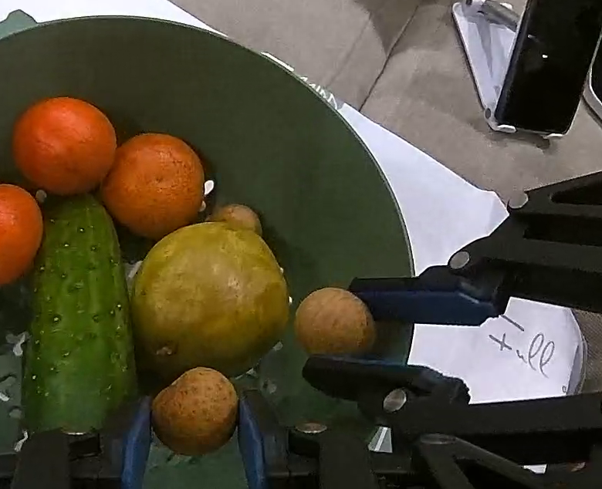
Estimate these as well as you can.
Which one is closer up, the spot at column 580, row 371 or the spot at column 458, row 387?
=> The spot at column 458, row 387
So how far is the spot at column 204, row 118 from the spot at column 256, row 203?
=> 4.6 cm
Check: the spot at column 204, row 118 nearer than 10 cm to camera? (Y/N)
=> N
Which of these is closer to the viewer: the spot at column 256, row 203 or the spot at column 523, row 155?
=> The spot at column 256, row 203
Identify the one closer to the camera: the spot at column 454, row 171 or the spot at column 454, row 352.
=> The spot at column 454, row 352
